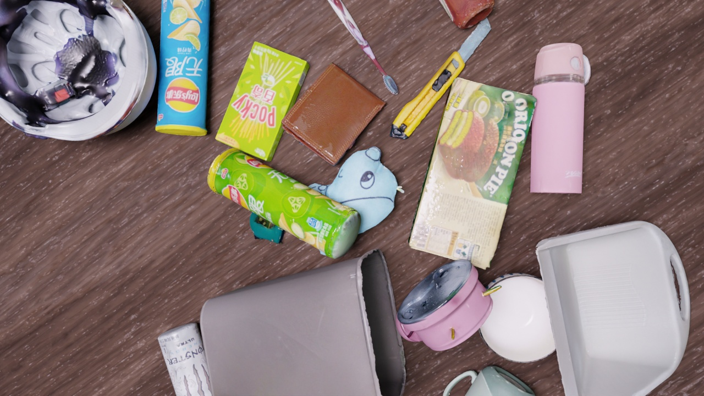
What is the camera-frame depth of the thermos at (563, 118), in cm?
68.7
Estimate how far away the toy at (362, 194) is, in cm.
71.9
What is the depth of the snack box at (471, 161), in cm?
69.6
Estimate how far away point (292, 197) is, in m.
0.65
